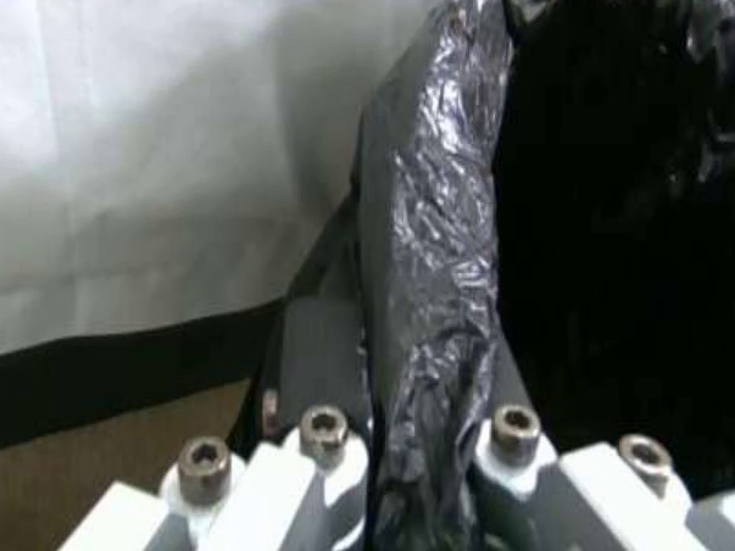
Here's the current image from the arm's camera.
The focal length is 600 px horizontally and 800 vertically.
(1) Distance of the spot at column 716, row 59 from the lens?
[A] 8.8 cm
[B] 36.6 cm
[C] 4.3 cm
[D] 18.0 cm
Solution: D
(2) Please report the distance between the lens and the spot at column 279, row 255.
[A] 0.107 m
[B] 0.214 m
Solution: B
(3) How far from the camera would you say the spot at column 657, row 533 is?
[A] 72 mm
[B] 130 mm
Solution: A
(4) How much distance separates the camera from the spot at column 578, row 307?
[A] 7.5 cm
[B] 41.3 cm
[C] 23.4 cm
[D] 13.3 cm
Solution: C
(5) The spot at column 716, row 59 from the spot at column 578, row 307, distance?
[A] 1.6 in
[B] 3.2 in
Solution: B
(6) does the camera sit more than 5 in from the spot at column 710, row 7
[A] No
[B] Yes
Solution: B
